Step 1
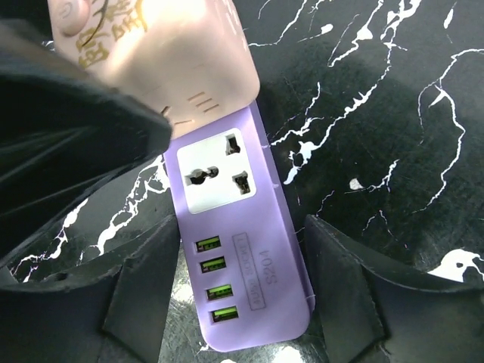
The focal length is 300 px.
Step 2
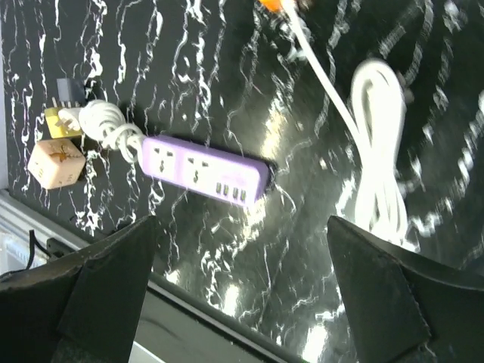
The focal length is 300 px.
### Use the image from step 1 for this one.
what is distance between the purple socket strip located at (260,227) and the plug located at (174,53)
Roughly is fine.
8 cm

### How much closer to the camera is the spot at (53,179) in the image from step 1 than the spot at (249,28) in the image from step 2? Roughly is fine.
25 cm

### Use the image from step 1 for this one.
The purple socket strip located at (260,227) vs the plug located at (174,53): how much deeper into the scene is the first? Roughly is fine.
4 cm

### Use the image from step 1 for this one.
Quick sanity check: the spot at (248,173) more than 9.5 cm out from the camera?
yes

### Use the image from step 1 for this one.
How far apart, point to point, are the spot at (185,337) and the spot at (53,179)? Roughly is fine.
12 cm

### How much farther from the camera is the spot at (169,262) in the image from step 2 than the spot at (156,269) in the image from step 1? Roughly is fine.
35 cm

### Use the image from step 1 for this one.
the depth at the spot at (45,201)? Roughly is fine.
8 cm

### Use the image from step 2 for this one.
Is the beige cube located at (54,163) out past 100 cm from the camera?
no

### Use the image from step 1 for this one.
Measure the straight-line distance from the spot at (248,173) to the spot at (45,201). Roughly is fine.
8 cm

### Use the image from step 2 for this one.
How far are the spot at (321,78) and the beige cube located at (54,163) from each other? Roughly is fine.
40 cm

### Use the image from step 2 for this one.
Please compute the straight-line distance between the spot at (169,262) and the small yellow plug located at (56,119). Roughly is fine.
28 cm

